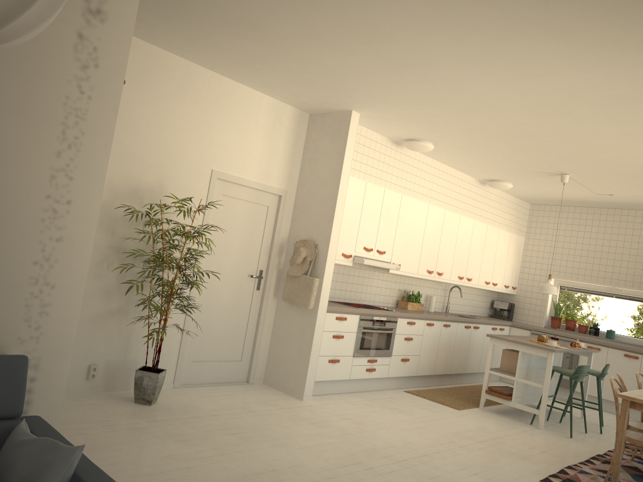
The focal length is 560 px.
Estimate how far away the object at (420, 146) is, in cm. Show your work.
Endpoints: (403, 142), (433, 148)
Physical size ~ 35.1 cm
Size in pixels = sqrt((433 - 403)**2 + (148 - 142)**2) = 31 px
Depth = focal length * physical size / size in pixels = 560 * 35.1 / 31 = 634.1 cm
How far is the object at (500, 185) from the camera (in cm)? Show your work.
Endpoints: (487, 181), (512, 187)
Physical size ~ 36.8 cm
Size in pixels = sqrt((512 - 487)**2 + (187 - 181)**2) = 26 px
Depth = focal length * physical size / size in pixels = 560 * 36.8 / 26 = 792.6 cm
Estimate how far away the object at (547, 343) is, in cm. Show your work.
Endpoints: (529, 339), (559, 345)
Physical size ~ 35.7 cm
Size in pixels = sqrt((559 - 529)**2 + (345 - 339)**2) = 31 px
Depth = focal length * physical size / size in pixels = 560 * 35.7 / 31 = 644.9 cm
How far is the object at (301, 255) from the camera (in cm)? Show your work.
Endpoints: (307, 239), (296, 276)
Physical size ~ 38.8 cm
Size in pixels = sqrt((307 - 296)**2 + (276 - 239)**2) = 39 px
Depth = focal length * physical size / size in pixels = 560 * 38.8 / 39 = 557.1 cm
